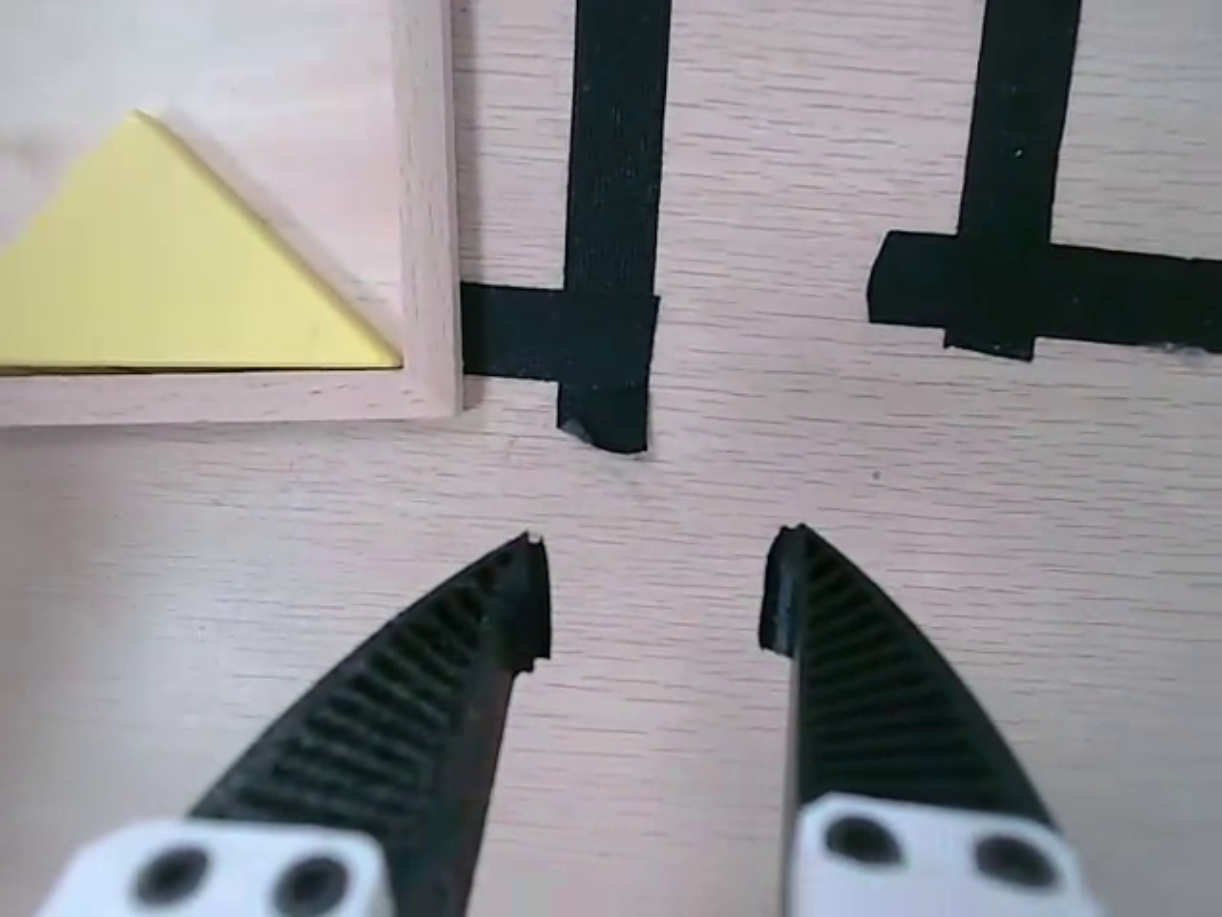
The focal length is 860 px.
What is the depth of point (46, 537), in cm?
18.6
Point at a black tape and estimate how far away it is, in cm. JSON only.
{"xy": [995, 285], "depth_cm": 17.7}
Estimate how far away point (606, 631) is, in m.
0.188
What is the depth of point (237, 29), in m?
0.170
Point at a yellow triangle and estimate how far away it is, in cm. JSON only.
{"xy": [146, 268], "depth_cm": 16.9}
